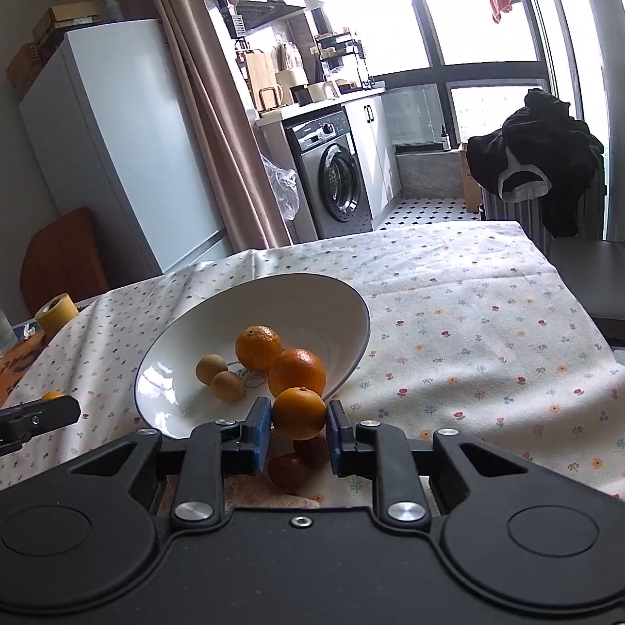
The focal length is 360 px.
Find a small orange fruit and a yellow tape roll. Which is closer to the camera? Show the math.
Small orange fruit: at (256, 347), depth ≈ 29.3 cm
Yellow tape roll: at (60, 309), depth ≈ 53.3 cm
Comparison: 29.3 < 53.3
Closer: small orange fruit
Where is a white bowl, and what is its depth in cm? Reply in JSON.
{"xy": [319, 314], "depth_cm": 32.8}
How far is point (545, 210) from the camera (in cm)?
88.8
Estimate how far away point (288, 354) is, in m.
0.252
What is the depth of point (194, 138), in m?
1.107
